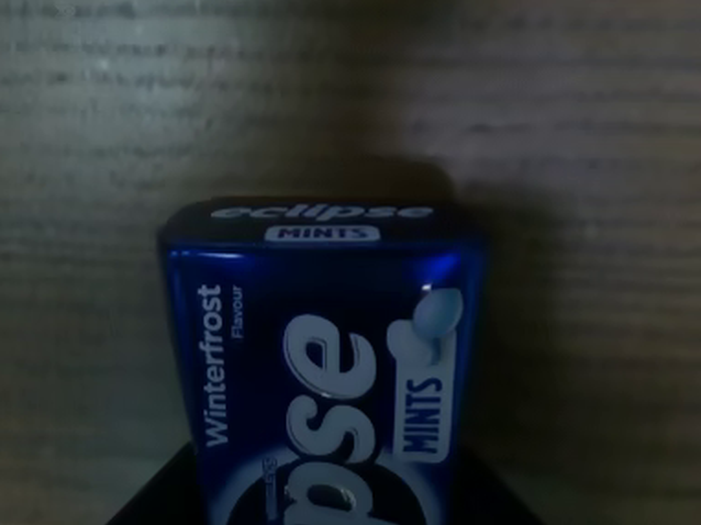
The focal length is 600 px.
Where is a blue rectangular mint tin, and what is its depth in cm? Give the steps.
Position in the image: (325, 287)
Endpoints: (184, 392), (461, 392)
Size in the image = 461 − 184 = 277 px
Real size ≈ 3.1 cm
Depth = focal length × real size / size in the image = 600 × 3.1 / 277 = 6.7 cm
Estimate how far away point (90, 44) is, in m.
0.084
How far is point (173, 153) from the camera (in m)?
0.088
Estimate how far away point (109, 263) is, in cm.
9.3
